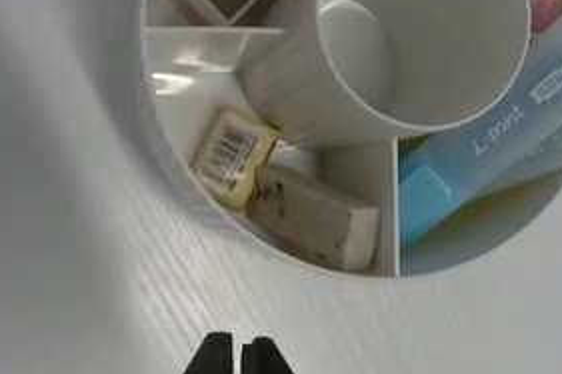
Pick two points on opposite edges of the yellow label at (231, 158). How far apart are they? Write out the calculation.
Real size ≈ 2.3 cm
Edges: (201, 143), (258, 171)
Size in pixels = √((258 - 201)² + (171 - 143)²) = 64 px
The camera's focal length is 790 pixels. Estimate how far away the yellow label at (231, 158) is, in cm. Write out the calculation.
Depth = focal length × real size / size in pixels = 790 × 2.3 / 64 = 28.4 cm
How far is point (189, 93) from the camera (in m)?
0.287
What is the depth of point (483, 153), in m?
0.233
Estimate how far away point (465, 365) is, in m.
0.344
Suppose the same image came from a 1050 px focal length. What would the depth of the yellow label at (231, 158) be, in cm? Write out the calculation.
Depth = focal length × real size / size in pixels = 1050 × 2.3 / 64 = 37.7 cm
